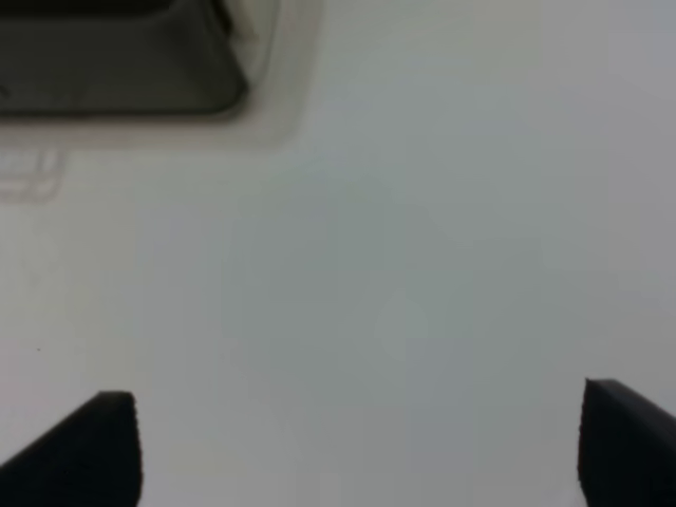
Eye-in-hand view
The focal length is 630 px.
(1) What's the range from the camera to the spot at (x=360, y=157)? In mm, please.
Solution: Roughly 328 mm.
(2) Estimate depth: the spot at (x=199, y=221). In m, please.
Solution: I'd estimate 0.334 m.
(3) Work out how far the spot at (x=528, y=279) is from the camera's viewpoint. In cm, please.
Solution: Depth: 29.6 cm.
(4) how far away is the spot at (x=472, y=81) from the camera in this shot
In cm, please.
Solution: Roughly 32.9 cm from the viewpoint.
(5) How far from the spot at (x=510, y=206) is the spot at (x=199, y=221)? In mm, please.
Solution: Close to 158 mm.
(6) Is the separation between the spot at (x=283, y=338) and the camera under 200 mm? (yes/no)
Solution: no
